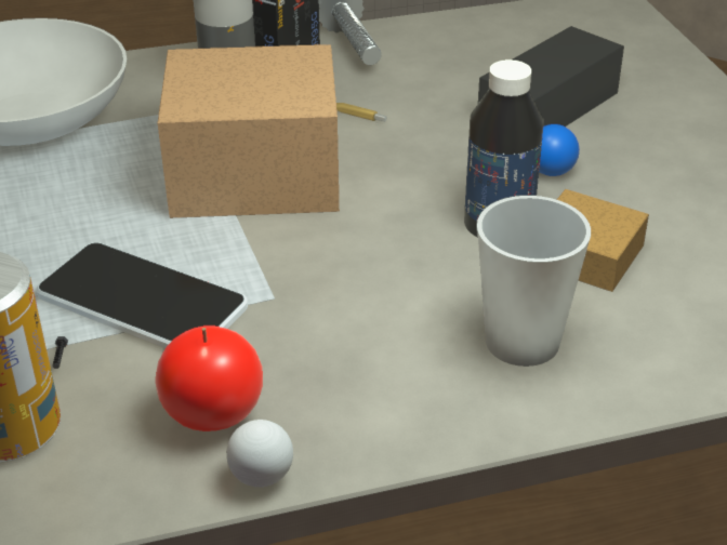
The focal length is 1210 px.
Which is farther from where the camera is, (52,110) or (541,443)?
(52,110)

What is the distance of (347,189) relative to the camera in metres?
0.996

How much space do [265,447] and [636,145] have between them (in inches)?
19.42

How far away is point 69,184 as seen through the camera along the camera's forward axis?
100.3 centimetres

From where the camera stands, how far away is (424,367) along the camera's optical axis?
32.46 inches

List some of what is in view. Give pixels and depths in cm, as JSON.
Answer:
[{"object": "box", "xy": [249, 131], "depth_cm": 91.9}, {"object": "bolt", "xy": [351, 26], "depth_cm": 116.1}, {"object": "ball", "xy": [558, 150], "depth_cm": 98.1}, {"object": "phone", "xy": [139, 295], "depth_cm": 87.4}]

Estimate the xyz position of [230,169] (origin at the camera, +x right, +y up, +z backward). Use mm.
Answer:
(-103, 80, -938)

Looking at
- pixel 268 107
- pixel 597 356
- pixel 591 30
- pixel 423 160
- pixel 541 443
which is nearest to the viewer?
pixel 541 443

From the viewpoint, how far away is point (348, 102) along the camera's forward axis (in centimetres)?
110.9

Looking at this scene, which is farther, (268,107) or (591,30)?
(591,30)

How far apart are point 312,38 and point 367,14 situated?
129.7 centimetres

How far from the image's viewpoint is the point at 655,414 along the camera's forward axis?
787 millimetres

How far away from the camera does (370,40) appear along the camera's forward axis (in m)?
1.135

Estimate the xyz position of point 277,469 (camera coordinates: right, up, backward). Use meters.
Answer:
(-0.051, -0.117, -0.720)

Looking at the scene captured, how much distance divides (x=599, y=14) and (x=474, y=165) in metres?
0.422

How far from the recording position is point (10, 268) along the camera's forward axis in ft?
2.341

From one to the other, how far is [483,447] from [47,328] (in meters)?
0.322

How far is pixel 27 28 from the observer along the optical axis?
3.711ft
